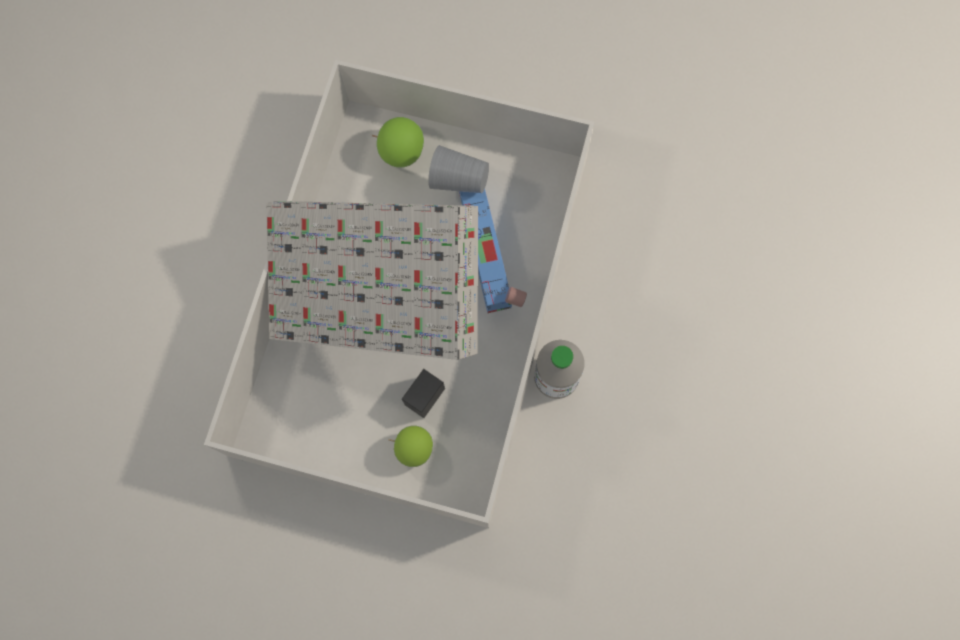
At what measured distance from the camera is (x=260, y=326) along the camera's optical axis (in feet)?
4.833

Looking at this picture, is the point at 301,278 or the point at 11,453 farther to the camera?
the point at 11,453

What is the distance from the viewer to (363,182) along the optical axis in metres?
1.597

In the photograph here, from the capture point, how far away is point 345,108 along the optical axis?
162.5 centimetres

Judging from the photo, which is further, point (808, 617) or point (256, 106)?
point (256, 106)

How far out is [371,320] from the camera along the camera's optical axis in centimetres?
135.7

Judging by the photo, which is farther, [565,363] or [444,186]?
[444,186]

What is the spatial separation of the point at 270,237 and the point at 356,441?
1.058 feet

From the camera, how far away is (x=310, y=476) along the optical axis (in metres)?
1.421

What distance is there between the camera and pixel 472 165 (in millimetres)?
1491

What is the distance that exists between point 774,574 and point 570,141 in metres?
0.704

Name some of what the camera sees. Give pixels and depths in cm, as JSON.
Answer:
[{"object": "cylinder", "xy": [516, 297], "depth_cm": 147.4}, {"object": "block", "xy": [423, 393], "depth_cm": 145.5}]

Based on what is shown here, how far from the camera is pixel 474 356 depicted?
152.3 centimetres

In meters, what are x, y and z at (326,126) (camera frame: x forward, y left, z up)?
(1.545, 0.234, 0.295)

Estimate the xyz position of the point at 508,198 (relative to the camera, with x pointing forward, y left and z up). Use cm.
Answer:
(158.6, -4.5, 19.0)

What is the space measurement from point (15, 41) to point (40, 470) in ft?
2.347

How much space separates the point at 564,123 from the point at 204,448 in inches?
28.26

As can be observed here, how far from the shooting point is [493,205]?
1.584 m
